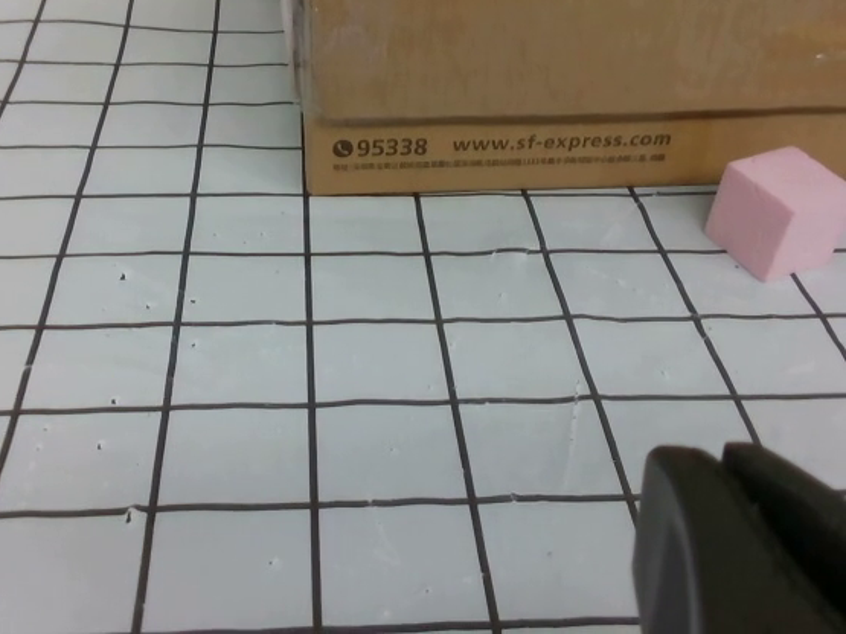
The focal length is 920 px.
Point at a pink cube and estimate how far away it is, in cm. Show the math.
Location: (779, 212)
Opposite edges: (722, 175), (833, 251)
Size in the image = √((833 − 722)² + (251 − 175)²) = 135 px
Actual size ≈ 5.2 cm
Distance = focal length × actual size ÷ size in the image = 920 × 5.2 ÷ 135 = 35.4 cm
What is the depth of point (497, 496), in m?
0.282
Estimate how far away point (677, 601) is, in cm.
9.7
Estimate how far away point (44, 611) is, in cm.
25.0
